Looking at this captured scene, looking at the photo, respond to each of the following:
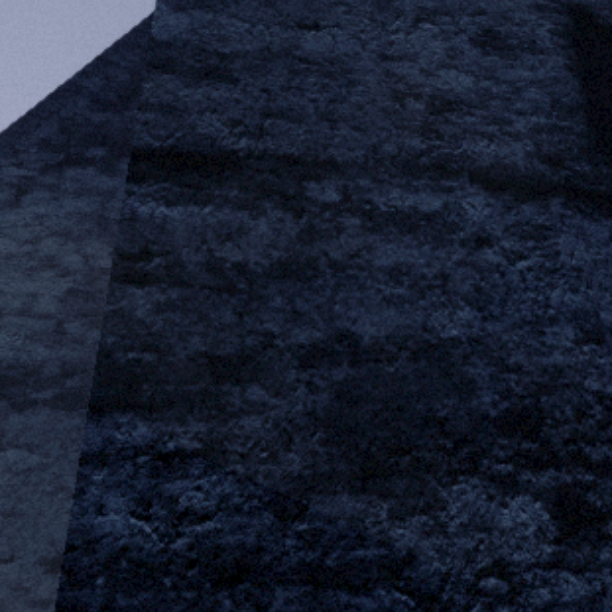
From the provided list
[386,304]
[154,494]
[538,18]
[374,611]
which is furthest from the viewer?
[538,18]

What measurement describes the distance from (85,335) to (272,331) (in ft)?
9.85

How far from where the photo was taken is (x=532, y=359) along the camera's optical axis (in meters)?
1.60

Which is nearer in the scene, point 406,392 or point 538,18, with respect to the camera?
point 406,392

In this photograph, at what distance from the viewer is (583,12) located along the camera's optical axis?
2289 mm

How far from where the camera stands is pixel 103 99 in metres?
5.23

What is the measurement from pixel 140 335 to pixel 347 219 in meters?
0.62

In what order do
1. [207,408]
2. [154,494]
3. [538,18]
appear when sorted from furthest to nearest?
[538,18] → [207,408] → [154,494]

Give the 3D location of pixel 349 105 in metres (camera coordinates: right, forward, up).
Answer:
(0.14, 1.97, 0.61)

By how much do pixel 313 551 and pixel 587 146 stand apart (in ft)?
5.00

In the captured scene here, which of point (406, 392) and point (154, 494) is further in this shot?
point (406, 392)

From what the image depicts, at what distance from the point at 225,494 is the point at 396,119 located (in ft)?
4.02

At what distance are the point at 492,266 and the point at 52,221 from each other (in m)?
3.73

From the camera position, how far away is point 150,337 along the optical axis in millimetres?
1565

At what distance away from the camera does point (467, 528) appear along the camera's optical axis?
1.39 m

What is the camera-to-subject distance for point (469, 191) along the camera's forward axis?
6.06 feet

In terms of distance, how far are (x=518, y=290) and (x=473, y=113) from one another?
2.14 feet

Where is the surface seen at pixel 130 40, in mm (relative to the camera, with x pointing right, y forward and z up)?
(-1385, 5545, 2161)

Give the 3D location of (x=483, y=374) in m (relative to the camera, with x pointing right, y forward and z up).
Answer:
(0.46, 1.57, -0.18)

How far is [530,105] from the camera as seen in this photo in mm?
2037

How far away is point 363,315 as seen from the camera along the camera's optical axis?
163 centimetres

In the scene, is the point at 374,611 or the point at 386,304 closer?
the point at 374,611

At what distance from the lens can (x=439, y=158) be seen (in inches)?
74.7
